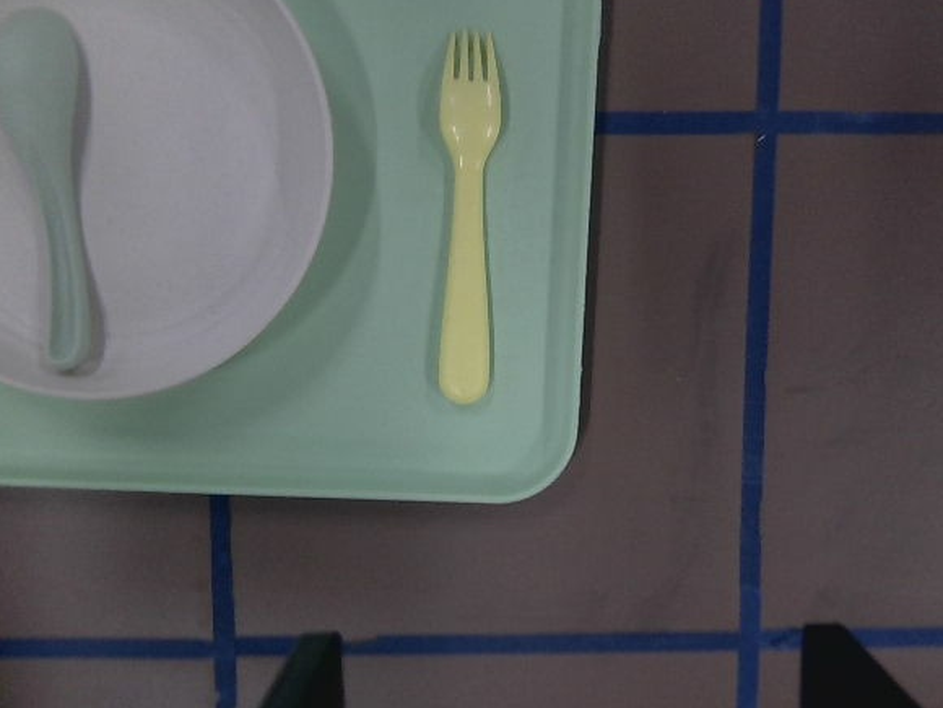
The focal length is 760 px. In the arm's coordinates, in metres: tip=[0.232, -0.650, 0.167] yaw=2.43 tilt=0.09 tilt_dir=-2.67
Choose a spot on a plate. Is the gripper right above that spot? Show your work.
Plate: at (205, 158)
Where the gripper would land: (529, 495)
Error right in the picture ~ -0.138 m
Error up in the picture ~ 0.151 m
Picture right, in the arm's axes = (cos(yaw), sin(yaw)) = (cos(2.43), sin(2.43)) = (-0.757, 0.653)
Picture up, in the arm's axes = (-sin(yaw), cos(yaw)) = (-0.653, -0.757)
Move = error right * picture right + error up * picture up = -0.138 * (-0.757, 0.653) + 0.151 * (-0.653, -0.757) = (0.006, -0.204) m
New position = tip + move = (0.232, -0.650) + (0.006, -0.204) = (0.238, -0.854) m
Length of the move = sqrt(0.006**2 + (-0.204)**2) = 0.204 m
Lined up (within 0.02 m)? 0.204 >= 0.02, so no
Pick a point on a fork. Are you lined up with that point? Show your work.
Fork: at (469, 114)
Where the gripper would land: (529, 495)
Error right in the picture ~ -0.023 m
Error up in the picture ~ 0.165 m
Picture right, in the arm's axes = (cos(yaw), sin(yaw)) = (cos(2.43), sin(2.43)) = (-0.757, 0.653)
Picture up, in the arm's axes = (-sin(yaw), cos(yaw)) = (-0.653, -0.757)
Move = error right * picture right + error up * picture up = -0.023 * (-0.757, 0.653) + 0.165 * (-0.653, -0.757) = (-0.090, -0.140) m
New position = tip + move = (0.232, -0.650) + (-0.090, -0.140) = (0.142, -0.790) m
Length of the move = sqrt((-0.090)**2 + (-0.140)**2) = 0.166 m
Lined up (within 0.02 m)? 0.166 >= 0.02, so no
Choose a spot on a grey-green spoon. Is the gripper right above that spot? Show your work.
Grey-green spoon: at (36, 57)
Where the gripper would land: (529, 495)
Error right in the picture ~ -0.202 m
Error up in the picture ~ 0.189 m
Picture right, in the arm's axes = (cos(yaw), sin(yaw)) = (cos(2.43), sin(2.43)) = (-0.757, 0.653)
Picture up, in the arm's axes = (-sin(yaw), cos(yaw)) = (-0.653, -0.757)
Move = error right * picture right + error up * picture up = -0.202 * (-0.757, 0.653) + 0.189 * (-0.653, -0.757) = (0.029, -0.275) m
New position = tip + move = (0.232, -0.650) + (0.029, -0.275) = (0.261, -0.925) m
Length of the move = sqrt(0.029**2 + (-0.275)**2) = 0.277 m
Lined up (within 0.02 m)? 0.277 >= 0.02, so no
